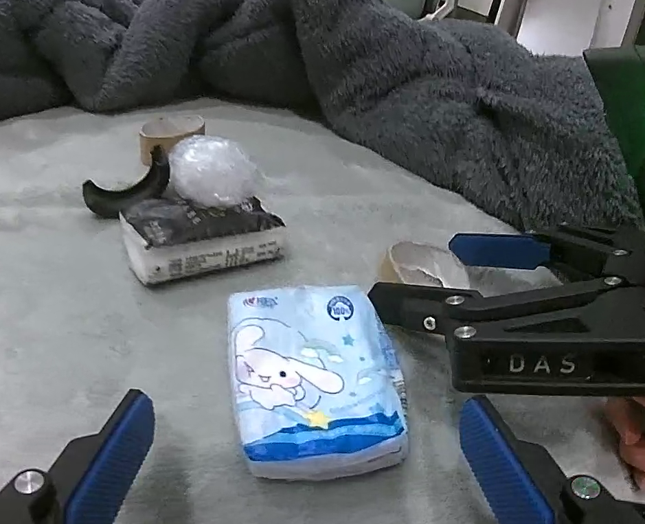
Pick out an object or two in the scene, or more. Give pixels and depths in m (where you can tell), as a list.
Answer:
- blue cartoon tissue pack [317, 380]: 0.139 m
- ring [428, 264]

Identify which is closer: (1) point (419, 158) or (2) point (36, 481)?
(2) point (36, 481)

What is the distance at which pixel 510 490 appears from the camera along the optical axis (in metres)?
0.079

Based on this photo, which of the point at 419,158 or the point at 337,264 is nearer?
the point at 337,264

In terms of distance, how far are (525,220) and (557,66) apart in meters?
0.121

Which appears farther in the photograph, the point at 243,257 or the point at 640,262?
the point at 243,257

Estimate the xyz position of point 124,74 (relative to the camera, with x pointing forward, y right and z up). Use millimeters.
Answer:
(324, -176, 172)

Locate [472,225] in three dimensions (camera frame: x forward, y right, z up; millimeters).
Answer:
(288, 107, 27)

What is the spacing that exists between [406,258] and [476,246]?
0.139ft

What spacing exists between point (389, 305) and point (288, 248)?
69mm

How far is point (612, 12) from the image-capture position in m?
1.652

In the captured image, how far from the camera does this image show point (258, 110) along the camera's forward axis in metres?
0.399

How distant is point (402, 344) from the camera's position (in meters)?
0.181

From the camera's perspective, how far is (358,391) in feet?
0.454

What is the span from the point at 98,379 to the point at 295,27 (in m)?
0.330

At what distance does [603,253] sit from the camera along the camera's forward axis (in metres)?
0.159

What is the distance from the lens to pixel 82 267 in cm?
17.5

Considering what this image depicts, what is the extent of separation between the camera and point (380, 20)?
0.325 meters
